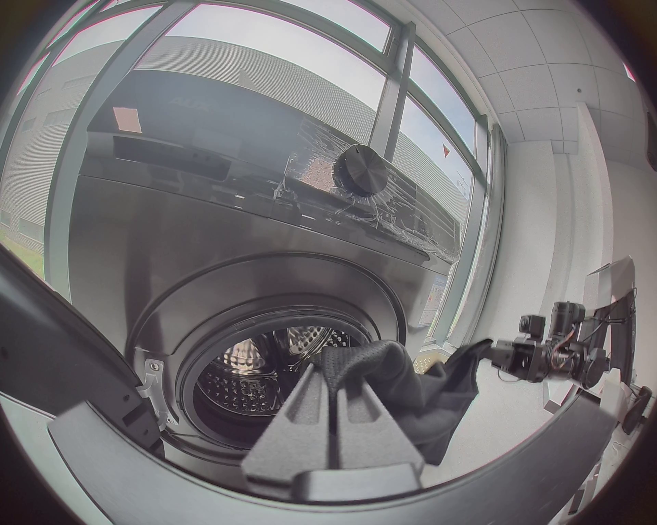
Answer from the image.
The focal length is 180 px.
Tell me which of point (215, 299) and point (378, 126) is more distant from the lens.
point (378, 126)
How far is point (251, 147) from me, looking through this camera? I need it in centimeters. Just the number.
13.1
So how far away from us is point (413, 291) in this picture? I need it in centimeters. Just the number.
28.8
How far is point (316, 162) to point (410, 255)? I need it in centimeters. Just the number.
19.0
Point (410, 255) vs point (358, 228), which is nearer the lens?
point (358, 228)
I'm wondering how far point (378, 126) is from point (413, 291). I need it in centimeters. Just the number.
107.1
